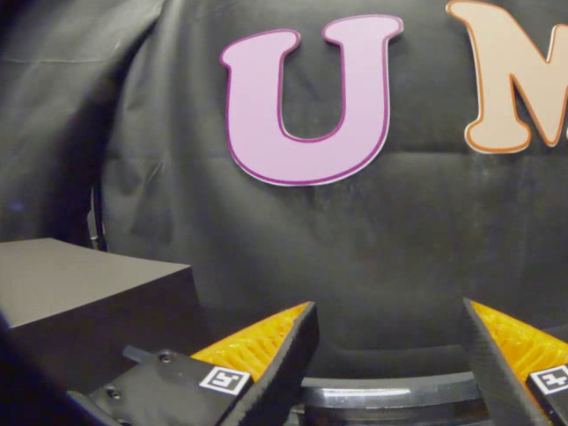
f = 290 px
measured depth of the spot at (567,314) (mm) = 303
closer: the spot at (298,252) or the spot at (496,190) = spot at (496,190)
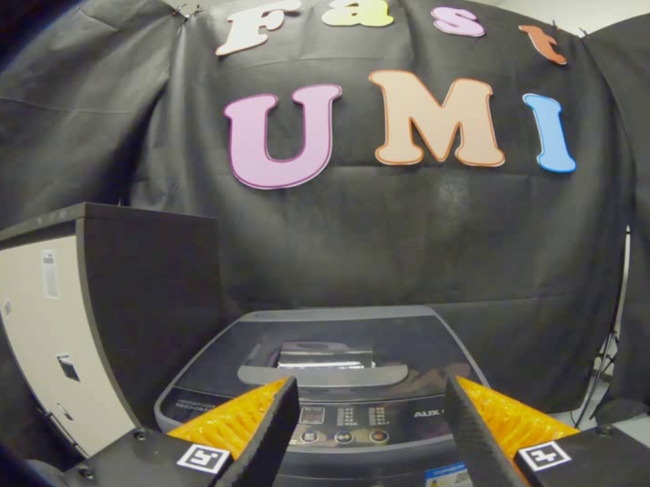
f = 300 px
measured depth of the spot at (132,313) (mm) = 296
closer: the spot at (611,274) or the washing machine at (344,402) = washing machine at (344,402)
